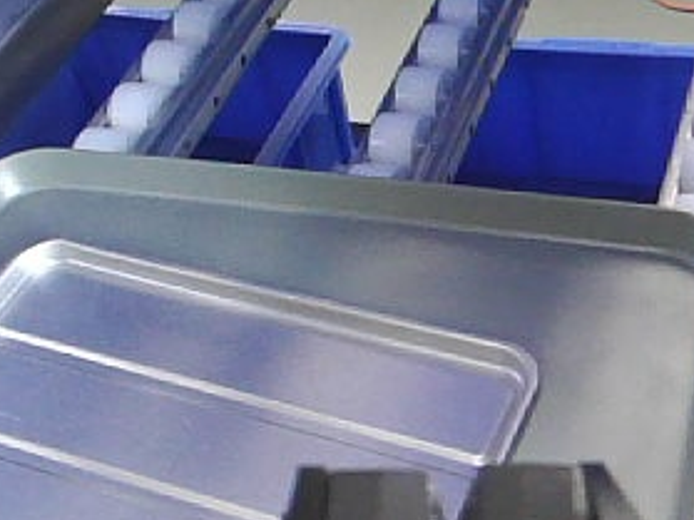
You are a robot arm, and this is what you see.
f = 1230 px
The distance between the camera and the point at [18, 379] comes out to 49.0 cm.
Along the camera's viewing axis, the grey tray at [613, 282] is 47.4 cm out.
The camera sees the point at [200, 36] at a depth of 66.1 cm.
Relative to the camera, the silver tray at [140, 431] sits at a depth of 45.9 cm.
